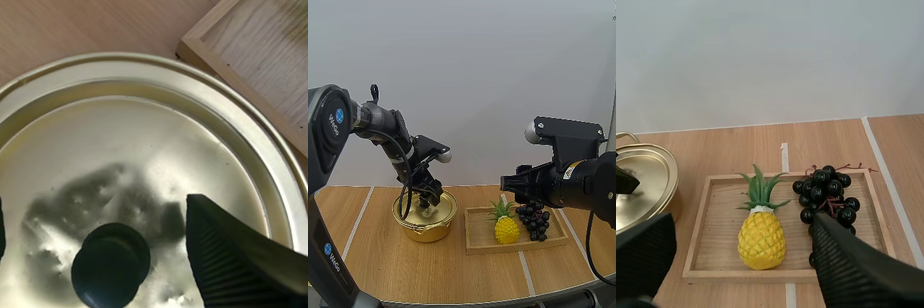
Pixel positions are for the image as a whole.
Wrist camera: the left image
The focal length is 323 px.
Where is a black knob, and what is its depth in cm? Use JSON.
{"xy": [111, 267], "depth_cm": 10.4}
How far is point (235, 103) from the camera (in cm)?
13.6
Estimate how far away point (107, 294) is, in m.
0.103
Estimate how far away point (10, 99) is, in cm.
13.7
